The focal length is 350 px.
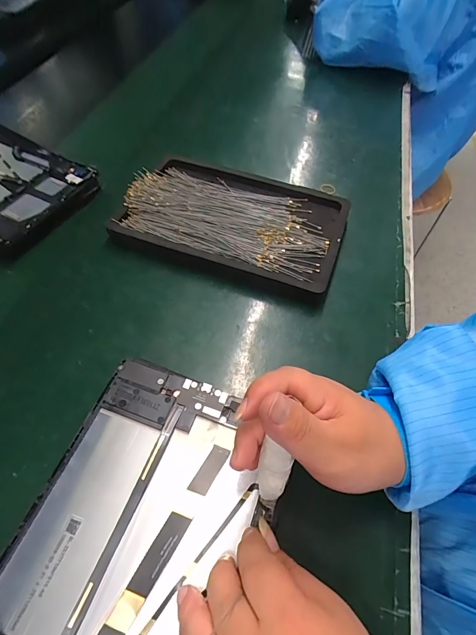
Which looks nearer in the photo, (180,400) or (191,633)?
(191,633)

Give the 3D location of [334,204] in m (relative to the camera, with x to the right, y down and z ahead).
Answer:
(0.117, -0.137, 0.427)

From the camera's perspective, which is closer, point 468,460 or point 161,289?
point 468,460

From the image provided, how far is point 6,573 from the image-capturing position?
0.693 feet

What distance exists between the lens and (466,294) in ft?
4.606

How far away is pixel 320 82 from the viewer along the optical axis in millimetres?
671

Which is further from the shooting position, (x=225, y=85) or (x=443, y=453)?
(x=225, y=85)

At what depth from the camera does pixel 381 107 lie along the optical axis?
60.6 cm

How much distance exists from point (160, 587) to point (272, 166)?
1.626ft

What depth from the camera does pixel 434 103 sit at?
2.269 ft

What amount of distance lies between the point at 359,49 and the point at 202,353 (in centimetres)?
65.9

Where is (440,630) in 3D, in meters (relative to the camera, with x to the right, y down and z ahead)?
(0.127, 0.195, 0.220)

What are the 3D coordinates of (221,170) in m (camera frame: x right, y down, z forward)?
(-0.020, -0.186, 0.446)

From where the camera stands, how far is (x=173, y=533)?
0.223m

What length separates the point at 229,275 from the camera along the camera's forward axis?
1.197 ft

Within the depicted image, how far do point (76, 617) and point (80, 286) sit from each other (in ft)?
0.875

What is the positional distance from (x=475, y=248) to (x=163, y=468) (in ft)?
5.589

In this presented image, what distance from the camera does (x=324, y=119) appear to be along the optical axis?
568mm

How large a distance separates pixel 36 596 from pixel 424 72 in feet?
2.861

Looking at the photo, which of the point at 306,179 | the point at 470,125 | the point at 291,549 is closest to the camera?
the point at 291,549

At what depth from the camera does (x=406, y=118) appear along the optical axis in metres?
0.574

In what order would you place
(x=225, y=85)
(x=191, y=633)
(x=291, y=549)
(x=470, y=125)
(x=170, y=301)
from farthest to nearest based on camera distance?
(x=225, y=85) > (x=470, y=125) > (x=170, y=301) > (x=291, y=549) > (x=191, y=633)

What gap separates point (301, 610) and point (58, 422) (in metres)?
0.218
